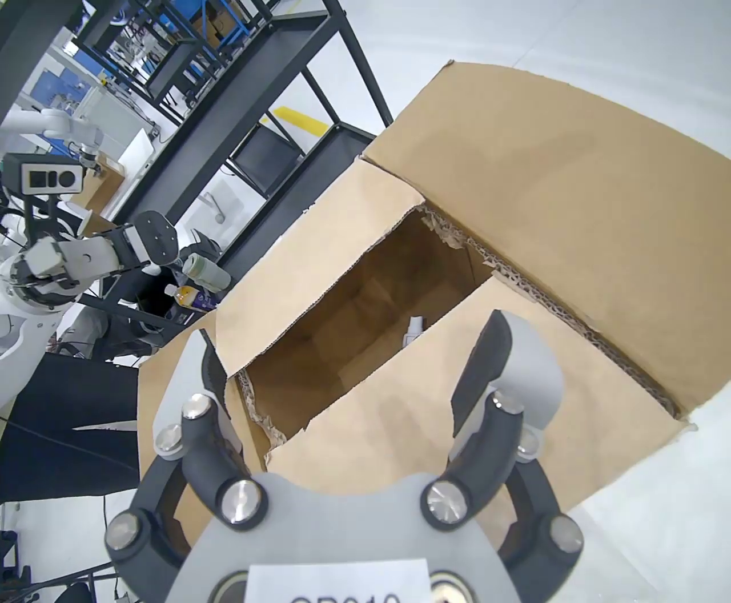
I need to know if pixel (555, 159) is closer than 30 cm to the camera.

yep

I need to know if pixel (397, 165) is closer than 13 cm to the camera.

nope

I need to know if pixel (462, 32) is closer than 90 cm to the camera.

nope

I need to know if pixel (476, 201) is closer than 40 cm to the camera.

yep

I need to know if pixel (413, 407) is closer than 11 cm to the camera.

nope

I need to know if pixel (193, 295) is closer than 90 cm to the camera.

yep

